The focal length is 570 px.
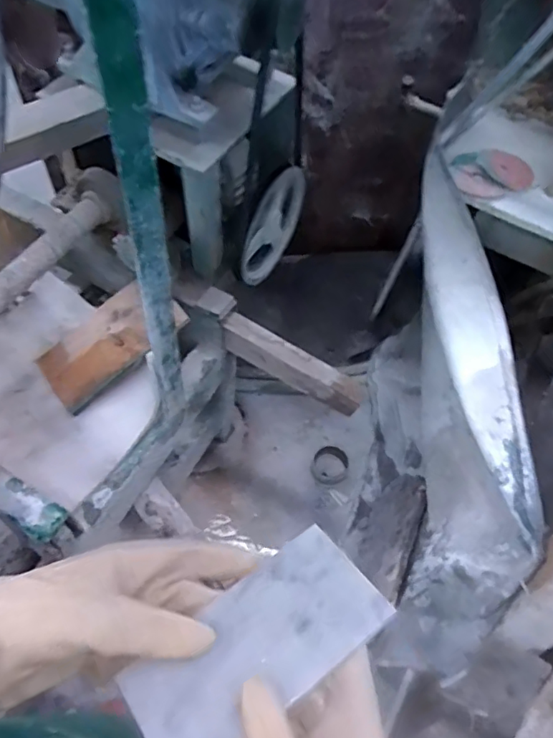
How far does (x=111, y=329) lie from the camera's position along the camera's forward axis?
0.930m

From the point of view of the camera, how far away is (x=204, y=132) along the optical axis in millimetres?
759

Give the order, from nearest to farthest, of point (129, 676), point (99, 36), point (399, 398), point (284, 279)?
point (129, 676)
point (99, 36)
point (399, 398)
point (284, 279)

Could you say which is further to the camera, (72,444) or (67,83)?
(72,444)

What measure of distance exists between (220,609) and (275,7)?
26.30 inches

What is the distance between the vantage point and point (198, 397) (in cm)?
100.0

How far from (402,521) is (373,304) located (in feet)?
2.081

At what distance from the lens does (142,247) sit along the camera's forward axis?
1.997 feet

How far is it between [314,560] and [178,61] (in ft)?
1.984

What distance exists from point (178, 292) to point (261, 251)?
0.170 metres

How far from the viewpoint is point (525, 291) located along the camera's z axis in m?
1.395

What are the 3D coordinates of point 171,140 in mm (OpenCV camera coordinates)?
(-141, -306, 759)

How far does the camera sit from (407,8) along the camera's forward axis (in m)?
1.040

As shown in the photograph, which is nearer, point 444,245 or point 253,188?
point 444,245

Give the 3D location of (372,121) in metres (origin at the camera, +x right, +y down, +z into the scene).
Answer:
(0.213, -0.550, 1.257)

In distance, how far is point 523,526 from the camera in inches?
24.26

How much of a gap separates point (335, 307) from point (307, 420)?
1.208 ft

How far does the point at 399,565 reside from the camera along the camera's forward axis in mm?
1040

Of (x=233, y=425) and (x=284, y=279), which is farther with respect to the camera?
(x=284, y=279)

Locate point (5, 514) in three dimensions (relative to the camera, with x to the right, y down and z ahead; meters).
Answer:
(-0.355, 0.190, 0.740)

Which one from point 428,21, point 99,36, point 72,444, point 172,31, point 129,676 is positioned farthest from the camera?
point 428,21

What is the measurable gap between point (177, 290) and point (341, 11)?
607mm

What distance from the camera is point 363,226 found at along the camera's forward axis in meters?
1.553
